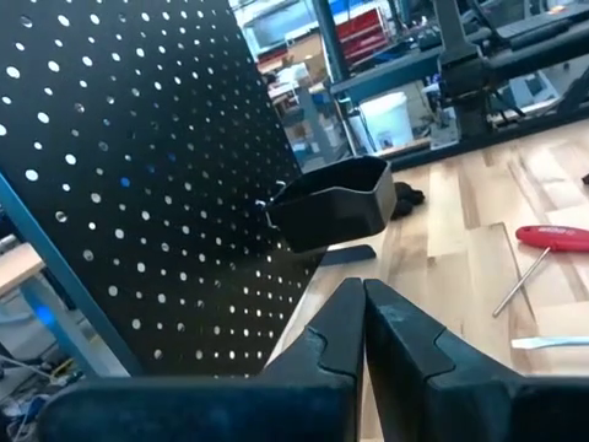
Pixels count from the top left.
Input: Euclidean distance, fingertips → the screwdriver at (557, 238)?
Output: 32.9 cm
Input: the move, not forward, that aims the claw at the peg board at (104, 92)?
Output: 15.5 cm to the left, 4.9 cm up
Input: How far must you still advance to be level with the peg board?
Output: 17.2 cm
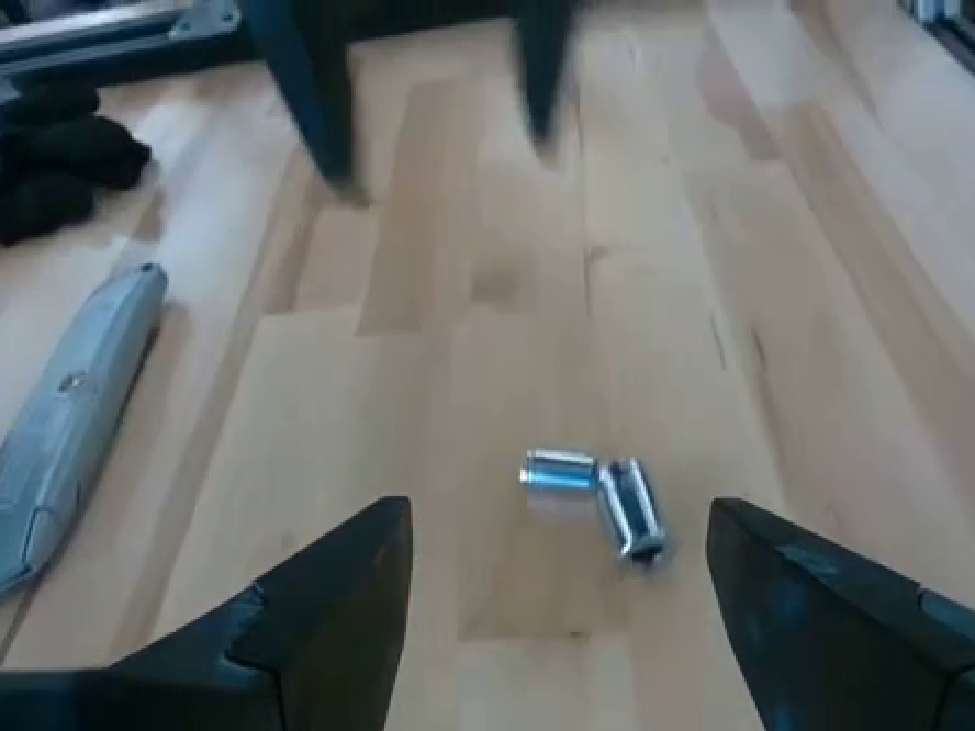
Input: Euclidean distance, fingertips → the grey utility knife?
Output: 19.3 cm
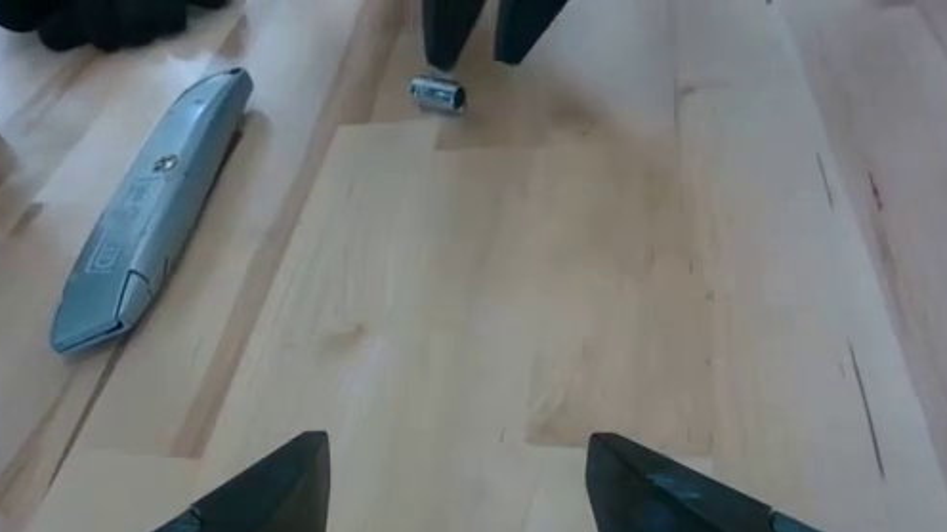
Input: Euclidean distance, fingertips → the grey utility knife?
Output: 15.8 cm
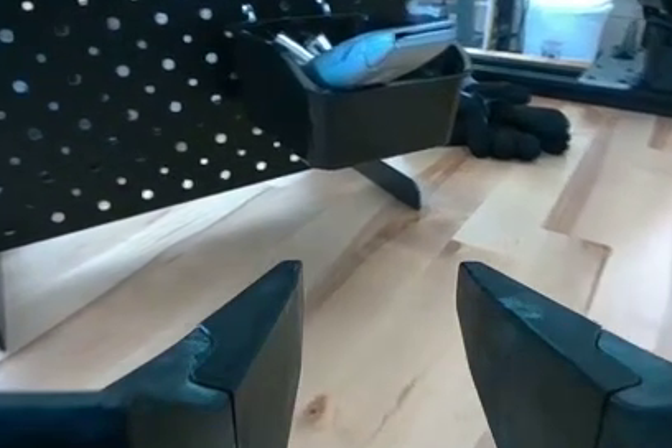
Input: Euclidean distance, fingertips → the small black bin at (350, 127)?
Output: 13.9 cm
